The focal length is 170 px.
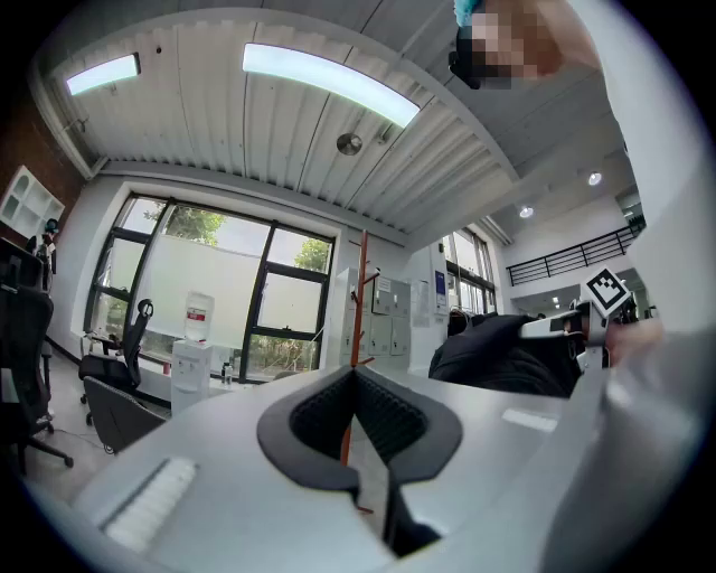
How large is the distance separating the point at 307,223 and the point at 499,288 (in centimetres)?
696.5

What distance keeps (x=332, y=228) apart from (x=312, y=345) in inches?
67.47

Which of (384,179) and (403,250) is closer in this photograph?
(384,179)

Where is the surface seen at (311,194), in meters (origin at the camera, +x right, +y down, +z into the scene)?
(-0.630, -1.283, 2.206)

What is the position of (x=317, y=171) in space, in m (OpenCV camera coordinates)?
(-0.472, -1.376, 1.823)

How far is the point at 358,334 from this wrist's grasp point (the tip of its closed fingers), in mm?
683

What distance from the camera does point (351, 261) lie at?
244.5cm

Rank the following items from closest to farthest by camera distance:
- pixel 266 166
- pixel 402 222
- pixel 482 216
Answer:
pixel 266 166, pixel 482 216, pixel 402 222

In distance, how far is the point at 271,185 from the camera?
1.968 m

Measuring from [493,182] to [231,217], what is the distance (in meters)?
3.592

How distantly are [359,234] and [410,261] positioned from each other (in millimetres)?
1081

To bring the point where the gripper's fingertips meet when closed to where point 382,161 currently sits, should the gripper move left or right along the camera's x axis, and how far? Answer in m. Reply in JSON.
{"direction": "right", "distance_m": 0.288}

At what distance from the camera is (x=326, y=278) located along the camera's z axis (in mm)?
2472

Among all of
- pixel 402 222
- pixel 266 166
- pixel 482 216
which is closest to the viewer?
pixel 266 166

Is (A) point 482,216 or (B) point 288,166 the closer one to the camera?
(B) point 288,166

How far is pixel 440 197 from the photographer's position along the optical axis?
208.4 centimetres

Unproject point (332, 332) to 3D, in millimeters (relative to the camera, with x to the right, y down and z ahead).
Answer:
(-261, 560, 1870)

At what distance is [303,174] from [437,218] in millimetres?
2075

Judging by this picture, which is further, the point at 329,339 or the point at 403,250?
the point at 403,250

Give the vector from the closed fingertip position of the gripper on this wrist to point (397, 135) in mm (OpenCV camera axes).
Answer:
(404, -1507, 1208)

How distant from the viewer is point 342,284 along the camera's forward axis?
1913 mm

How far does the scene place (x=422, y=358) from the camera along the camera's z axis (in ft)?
7.802

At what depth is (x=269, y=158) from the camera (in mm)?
1585

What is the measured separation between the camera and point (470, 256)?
493.0cm

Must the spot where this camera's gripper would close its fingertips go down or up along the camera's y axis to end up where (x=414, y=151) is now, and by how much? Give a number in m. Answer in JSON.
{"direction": "up", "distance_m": 1.458}

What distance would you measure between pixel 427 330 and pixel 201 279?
10.964 feet

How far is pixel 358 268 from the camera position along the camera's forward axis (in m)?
2.472
